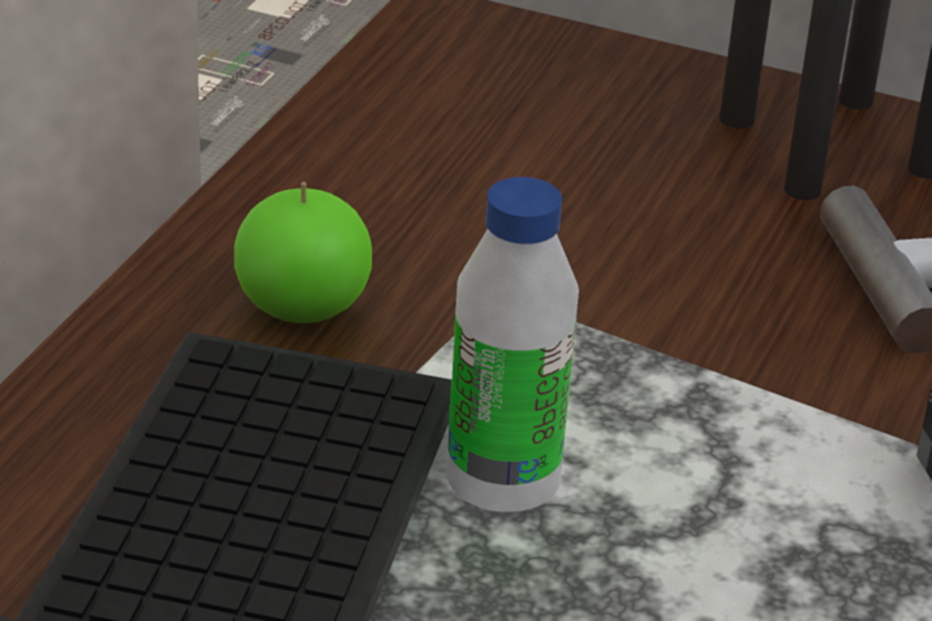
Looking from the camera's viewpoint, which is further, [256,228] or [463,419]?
[256,228]

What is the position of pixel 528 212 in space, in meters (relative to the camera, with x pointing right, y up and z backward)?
(0.025, 0.039, -0.880)

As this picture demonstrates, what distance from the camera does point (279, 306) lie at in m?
1.032

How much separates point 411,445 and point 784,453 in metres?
0.170

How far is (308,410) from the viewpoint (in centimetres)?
97.8

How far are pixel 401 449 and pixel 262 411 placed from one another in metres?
0.066

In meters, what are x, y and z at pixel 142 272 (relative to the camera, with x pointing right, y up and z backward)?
(-0.159, 0.019, -1.087)

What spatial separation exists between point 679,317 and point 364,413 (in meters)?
0.185

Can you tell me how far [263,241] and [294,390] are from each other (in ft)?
0.262

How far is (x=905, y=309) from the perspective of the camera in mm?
1051

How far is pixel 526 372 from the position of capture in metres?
0.908

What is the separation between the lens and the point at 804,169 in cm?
116.2

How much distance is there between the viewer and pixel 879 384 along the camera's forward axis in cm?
104.0

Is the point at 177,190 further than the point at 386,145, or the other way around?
the point at 177,190

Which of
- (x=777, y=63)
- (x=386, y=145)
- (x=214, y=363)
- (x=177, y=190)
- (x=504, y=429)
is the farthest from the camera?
(x=177, y=190)

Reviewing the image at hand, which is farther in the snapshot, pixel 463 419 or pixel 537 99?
pixel 537 99

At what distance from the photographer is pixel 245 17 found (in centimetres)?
289.3

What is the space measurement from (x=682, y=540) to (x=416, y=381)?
14.3 cm

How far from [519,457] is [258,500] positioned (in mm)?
111

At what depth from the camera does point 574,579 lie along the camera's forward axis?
3.009 feet

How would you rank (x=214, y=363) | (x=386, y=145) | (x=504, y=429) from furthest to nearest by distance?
(x=386, y=145), (x=214, y=363), (x=504, y=429)

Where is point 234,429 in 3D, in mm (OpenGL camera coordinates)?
(-101, -52, -966)

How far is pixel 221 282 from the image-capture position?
108.3cm
